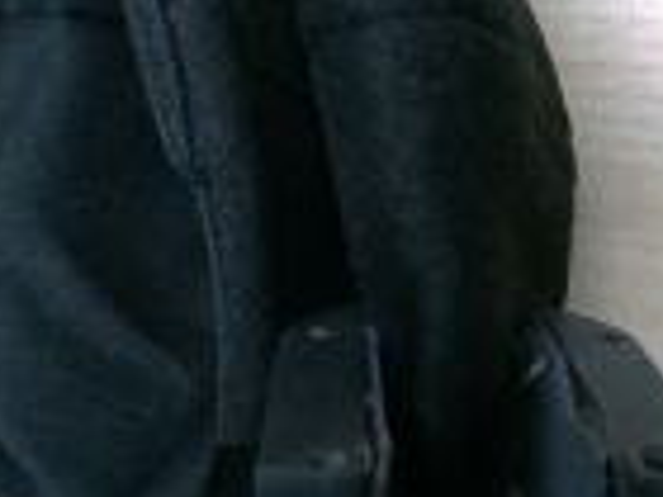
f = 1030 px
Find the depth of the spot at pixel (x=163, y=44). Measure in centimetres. 8.4 cm.
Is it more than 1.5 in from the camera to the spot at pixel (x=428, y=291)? Yes.
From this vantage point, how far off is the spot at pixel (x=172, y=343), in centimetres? 10.1 cm.
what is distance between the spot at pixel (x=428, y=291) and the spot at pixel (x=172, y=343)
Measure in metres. 0.026 m.
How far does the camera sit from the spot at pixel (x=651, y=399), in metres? 0.082 m.
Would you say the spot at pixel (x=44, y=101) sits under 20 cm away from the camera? Yes.
